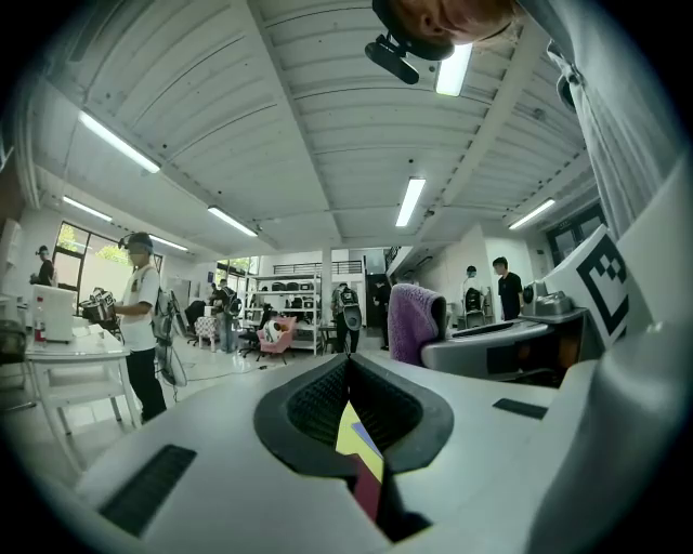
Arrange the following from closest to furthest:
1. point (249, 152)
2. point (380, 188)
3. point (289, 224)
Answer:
point (249, 152) → point (380, 188) → point (289, 224)

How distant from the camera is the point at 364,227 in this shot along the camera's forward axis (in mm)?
4248

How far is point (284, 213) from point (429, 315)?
379.9cm

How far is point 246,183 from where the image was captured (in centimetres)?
235.0

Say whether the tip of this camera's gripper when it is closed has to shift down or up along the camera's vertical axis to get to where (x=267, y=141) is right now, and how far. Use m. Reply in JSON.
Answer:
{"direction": "up", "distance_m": 1.790}

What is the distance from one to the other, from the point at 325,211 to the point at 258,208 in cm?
144.8

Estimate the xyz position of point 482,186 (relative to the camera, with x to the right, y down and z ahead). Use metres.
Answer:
(2.637, -1.686, 2.393)

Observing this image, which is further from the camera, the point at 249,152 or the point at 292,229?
the point at 292,229

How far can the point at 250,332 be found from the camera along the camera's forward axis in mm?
3459

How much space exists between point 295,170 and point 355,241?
2.876 meters

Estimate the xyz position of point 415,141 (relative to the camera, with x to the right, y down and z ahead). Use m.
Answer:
(0.925, -1.779, 1.737)

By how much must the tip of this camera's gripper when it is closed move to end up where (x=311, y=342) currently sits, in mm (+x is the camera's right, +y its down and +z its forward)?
(-994, 1901, 4223)

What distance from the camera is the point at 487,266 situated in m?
3.287

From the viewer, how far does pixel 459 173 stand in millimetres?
2106

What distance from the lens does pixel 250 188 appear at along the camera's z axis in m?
2.494

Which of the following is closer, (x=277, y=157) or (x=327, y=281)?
(x=277, y=157)

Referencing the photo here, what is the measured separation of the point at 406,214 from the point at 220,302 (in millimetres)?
4776

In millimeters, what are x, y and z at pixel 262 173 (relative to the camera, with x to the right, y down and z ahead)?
(-1341, -1601, 2207)

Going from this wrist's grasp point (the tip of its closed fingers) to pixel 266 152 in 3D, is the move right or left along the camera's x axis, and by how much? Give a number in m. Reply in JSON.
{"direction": "left", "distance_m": 1.114}

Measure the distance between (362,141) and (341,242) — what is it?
3.170 meters

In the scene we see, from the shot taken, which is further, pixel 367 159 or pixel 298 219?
pixel 298 219

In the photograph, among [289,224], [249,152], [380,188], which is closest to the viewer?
[249,152]

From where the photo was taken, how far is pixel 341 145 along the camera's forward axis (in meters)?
1.864

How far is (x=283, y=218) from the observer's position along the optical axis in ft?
11.234

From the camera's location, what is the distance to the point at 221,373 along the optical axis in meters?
2.118

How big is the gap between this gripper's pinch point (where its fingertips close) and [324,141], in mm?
2469

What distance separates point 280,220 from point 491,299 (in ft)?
17.511
